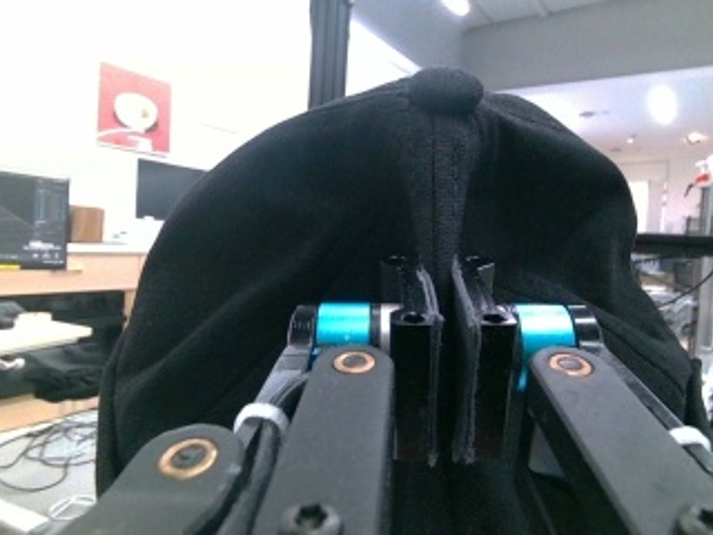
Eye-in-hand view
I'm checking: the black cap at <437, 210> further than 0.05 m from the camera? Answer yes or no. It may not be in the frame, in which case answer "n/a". Yes.
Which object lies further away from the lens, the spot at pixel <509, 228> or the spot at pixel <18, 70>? The spot at pixel <18, 70>.
